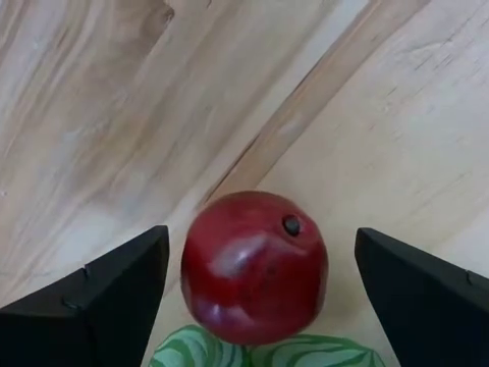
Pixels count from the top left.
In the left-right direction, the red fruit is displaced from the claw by 4 millimetres left.
